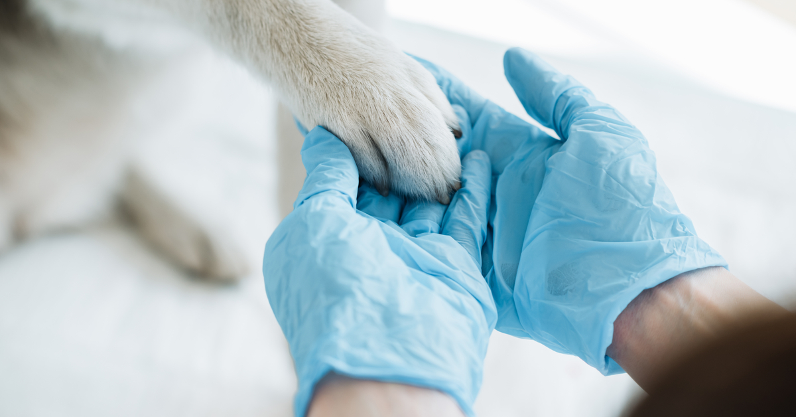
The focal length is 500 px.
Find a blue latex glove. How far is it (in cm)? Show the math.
Position in the image: (570, 211)
Edges: (509, 51), (621, 369)
Apparent size = sqrt((621 - 509)^2 + (369 - 51)^2) = 337 px
Real size: about 17.0 cm
Distance = focal length * real size / apparent size = 500 * 17.0 / 337 = 25.2 cm
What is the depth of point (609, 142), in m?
0.26
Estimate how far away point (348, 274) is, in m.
0.19
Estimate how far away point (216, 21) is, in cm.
27.5
